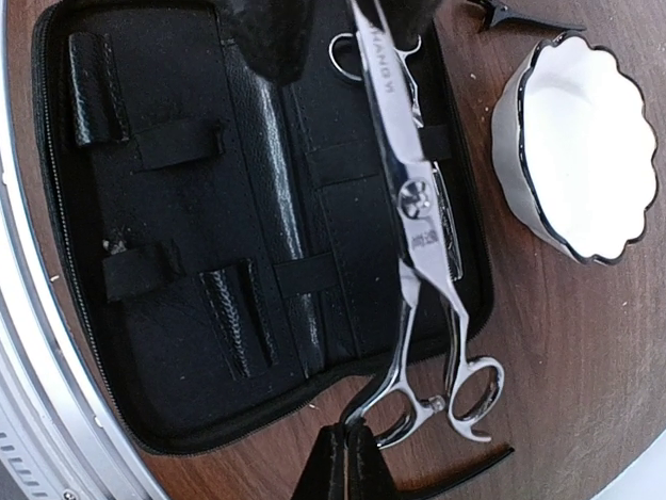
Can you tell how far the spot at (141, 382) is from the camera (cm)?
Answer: ~13 cm.
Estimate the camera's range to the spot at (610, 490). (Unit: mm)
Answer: ~273 mm.
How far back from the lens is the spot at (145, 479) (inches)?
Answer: ~7 in.
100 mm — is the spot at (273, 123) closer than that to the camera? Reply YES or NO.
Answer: NO.
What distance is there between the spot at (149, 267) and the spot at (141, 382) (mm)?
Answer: ~51 mm.
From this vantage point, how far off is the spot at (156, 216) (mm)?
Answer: ~141 mm.
